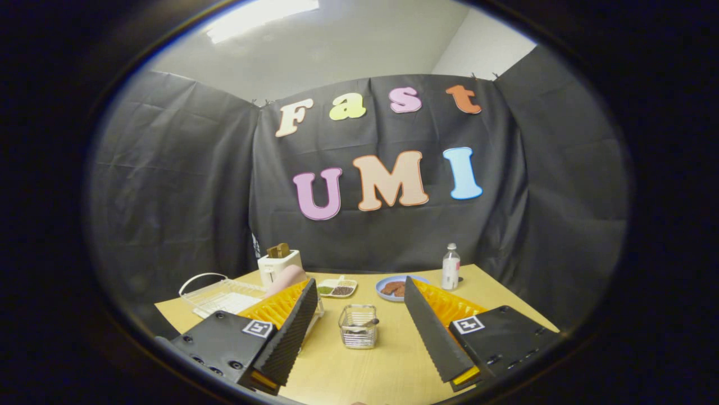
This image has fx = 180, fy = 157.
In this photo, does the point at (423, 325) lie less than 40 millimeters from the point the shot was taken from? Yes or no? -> No
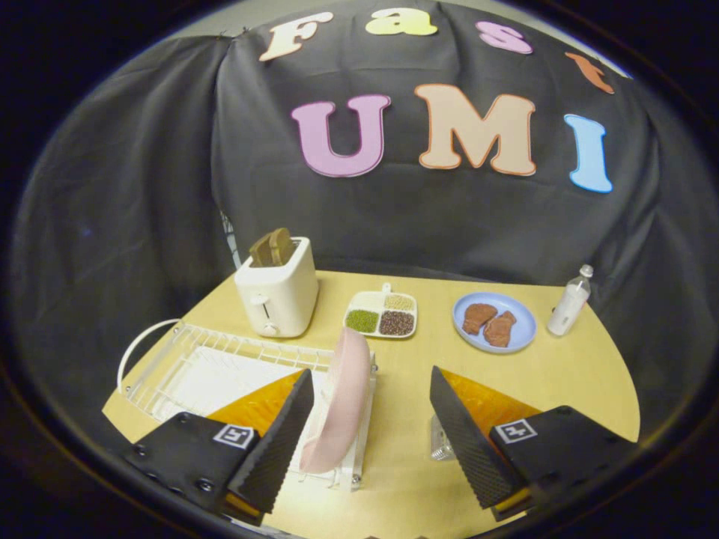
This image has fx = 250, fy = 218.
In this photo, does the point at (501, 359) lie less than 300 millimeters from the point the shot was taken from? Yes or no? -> No
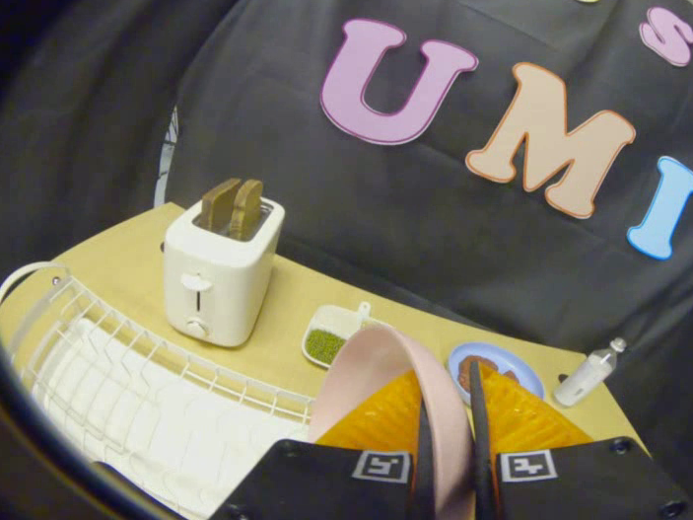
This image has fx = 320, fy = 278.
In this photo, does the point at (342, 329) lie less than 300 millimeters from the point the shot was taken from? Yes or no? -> No
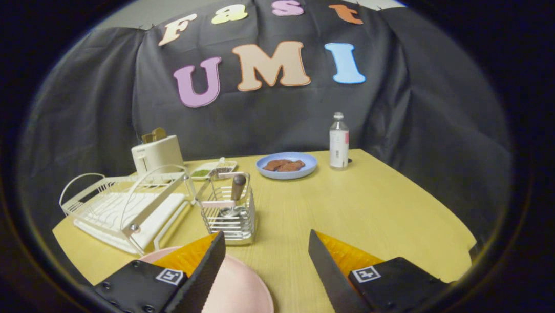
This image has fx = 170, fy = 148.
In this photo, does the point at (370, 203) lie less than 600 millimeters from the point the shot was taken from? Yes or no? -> Yes
